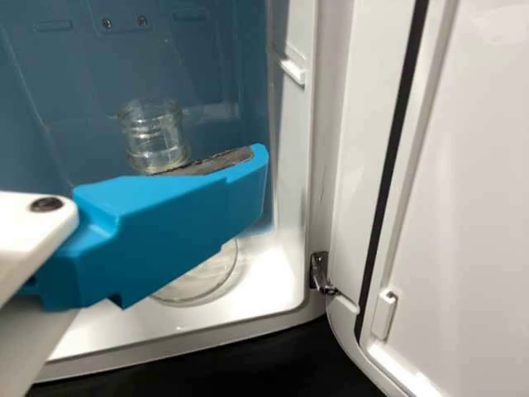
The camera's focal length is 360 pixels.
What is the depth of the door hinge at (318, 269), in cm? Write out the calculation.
Actual size: about 2.7 cm
Opposite edges: (313, 253), (326, 294)
Apparent size = sqrt((326 - 313)^2 + (294 - 253)^2) = 43 px
Depth = focal length * actual size / apparent size = 360 * 2.7 / 43 = 22.6 cm
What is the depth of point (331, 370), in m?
0.253
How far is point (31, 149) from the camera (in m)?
0.341
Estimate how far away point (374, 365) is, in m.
0.227
